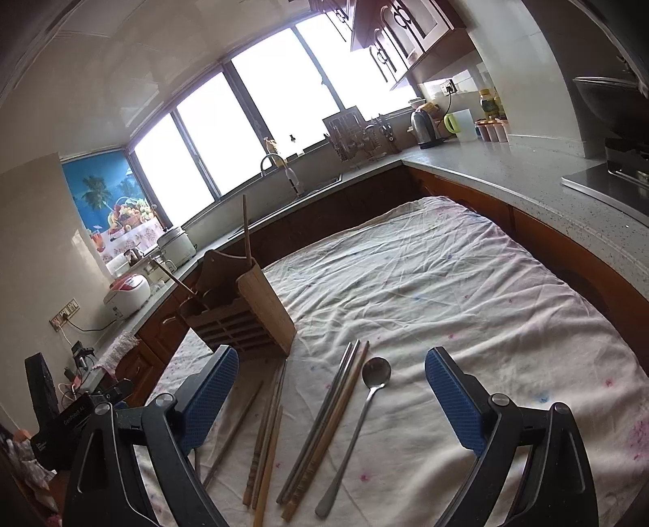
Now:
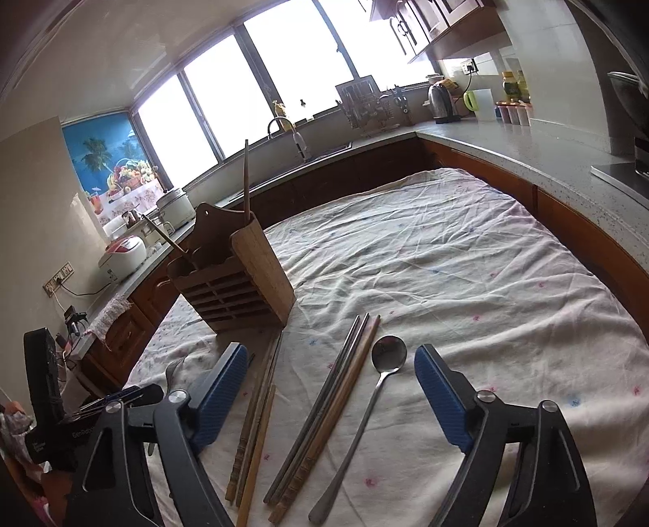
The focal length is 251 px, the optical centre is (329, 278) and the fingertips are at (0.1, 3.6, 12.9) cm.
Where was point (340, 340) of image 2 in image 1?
[335, 364]
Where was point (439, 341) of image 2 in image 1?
[418, 359]
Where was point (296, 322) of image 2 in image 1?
[298, 352]
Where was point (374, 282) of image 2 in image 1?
[363, 313]
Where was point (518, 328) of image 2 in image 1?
[488, 341]
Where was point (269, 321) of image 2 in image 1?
[274, 352]
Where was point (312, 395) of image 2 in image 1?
[314, 411]
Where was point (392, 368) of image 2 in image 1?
[379, 384]
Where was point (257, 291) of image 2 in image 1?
[262, 326]
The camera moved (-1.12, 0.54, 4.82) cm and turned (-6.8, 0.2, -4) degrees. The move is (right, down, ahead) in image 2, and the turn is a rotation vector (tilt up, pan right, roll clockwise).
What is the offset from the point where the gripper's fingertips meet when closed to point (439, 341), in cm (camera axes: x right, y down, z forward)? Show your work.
In image 1: (418, 359)
Lens distortion: too large to triangulate
Depth by eye ≈ 21.4 cm
Right of the camera ≈ 10.3 cm
Down from the camera ≈ 6.0 cm
From the fingertips = (right, down, depth) - fingertips = (10.3, 6.0, 21.4) - (0.1, 3.6, 12.9) = (10.2, 2.4, 8.5) cm
Would closing now pinch that exact spot? no
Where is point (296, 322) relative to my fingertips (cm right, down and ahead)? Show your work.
In image 1: (298, 352)
Lens distortion: small
Corrected for the turn = (298, 352) rotated by (6.8, -0.2, 4) degrees = (294, 318)
Shift in y = 318 - 322 = -4 px, too small to triangulate
Depth by eye ≈ 32.3 cm
Right of the camera = (x - centre x) * depth / focal length = (296 - 329) * 32.3 / 251 = -4.2 cm
Down from the camera = (y - centre y) * depth / focal length = (322 - 278) * 32.3 / 251 = 5.7 cm
From the fingertips = (right, down, depth) - fingertips = (-4.2, 5.7, 32.3) - (0.1, 3.6, 12.9) = (-4.3, 2.1, 19.4) cm
Would closing now pinch that exact spot? no
